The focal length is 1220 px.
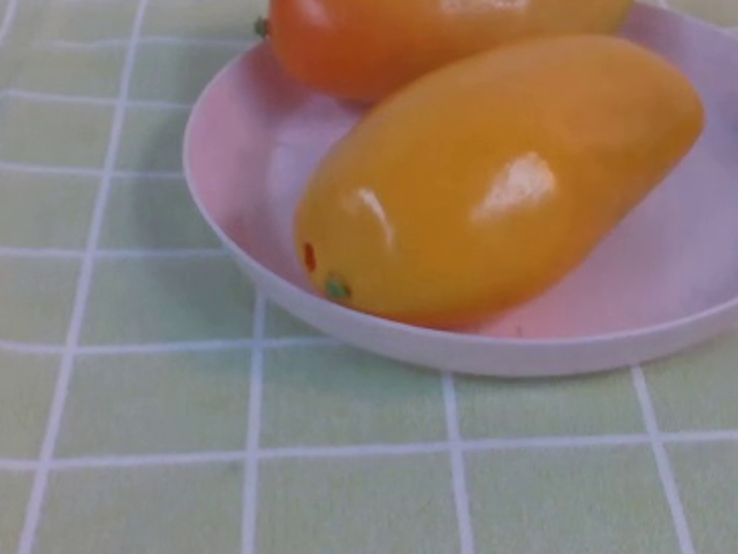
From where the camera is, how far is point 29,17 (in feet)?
1.545

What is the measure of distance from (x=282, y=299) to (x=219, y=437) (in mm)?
41

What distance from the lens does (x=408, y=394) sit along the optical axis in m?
0.305

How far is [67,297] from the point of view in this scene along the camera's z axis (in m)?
0.340

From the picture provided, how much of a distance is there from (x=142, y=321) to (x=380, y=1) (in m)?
0.118

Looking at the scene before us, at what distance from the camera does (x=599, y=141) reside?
0.307 meters

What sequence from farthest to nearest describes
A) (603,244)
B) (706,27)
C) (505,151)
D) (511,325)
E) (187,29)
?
(187,29)
(706,27)
(603,244)
(511,325)
(505,151)

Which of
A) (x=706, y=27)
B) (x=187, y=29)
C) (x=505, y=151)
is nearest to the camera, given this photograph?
(x=505, y=151)

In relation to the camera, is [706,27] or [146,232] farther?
[706,27]

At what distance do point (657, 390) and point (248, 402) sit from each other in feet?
0.336

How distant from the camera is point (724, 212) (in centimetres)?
35.9

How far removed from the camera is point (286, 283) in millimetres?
307

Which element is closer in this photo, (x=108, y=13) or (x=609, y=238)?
(x=609, y=238)

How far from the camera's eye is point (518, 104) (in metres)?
0.303

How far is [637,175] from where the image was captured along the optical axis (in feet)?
1.044

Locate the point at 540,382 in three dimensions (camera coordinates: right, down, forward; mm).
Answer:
(43, 27, 306)

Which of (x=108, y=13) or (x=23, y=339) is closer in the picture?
(x=23, y=339)

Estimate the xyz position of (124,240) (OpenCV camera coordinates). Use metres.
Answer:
(-0.071, -0.010, 0.359)

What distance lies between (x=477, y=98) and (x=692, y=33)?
0.443 ft

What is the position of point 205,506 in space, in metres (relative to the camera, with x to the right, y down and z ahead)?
(-0.037, 0.053, 0.279)

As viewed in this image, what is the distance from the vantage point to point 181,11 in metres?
0.472

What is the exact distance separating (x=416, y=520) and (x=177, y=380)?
7.7 cm

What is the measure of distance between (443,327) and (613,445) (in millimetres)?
51
